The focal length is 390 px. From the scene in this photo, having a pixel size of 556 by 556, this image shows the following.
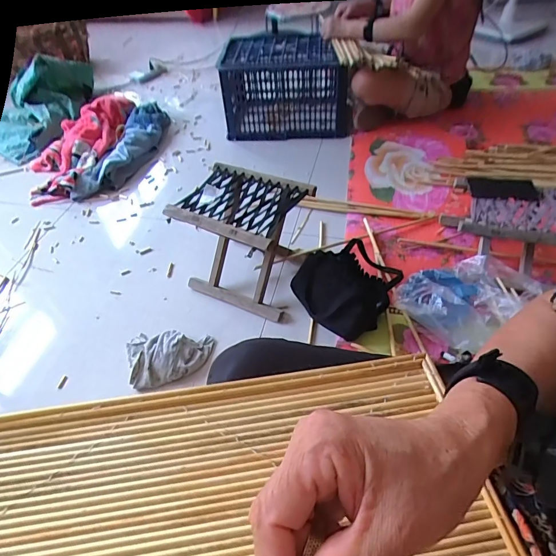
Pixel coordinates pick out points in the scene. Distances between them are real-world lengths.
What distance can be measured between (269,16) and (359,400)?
1349 millimetres

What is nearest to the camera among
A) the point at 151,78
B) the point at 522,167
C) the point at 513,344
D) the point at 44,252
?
the point at 513,344

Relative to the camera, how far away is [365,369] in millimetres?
350

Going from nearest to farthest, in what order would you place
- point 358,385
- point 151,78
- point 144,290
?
point 358,385, point 144,290, point 151,78

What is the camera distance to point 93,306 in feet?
3.379

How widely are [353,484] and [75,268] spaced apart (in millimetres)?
1140

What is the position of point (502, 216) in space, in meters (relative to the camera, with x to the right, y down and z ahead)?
(0.536, -0.147, 0.920)

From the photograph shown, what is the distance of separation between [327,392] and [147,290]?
80.1 centimetres

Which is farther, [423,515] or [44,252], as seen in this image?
[44,252]

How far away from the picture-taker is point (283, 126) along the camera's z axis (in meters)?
1.487

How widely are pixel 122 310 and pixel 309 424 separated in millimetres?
914

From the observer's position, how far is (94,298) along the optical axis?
1.050 metres

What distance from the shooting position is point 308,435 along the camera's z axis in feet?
0.589

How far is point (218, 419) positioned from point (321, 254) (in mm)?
589

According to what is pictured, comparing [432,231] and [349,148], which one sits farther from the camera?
[349,148]

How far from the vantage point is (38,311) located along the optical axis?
1028mm

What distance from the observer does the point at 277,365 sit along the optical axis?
16.39 inches

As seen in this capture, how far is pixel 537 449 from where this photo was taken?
0.236 metres

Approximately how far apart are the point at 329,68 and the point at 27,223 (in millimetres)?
1053

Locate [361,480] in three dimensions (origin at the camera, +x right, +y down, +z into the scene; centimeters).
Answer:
(3.7, 9.0, 17.2)

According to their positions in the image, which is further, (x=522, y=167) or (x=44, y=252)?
(x=522, y=167)

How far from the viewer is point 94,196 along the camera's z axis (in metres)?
1.306

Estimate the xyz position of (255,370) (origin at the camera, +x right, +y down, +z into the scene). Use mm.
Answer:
(-24, 98, 411)
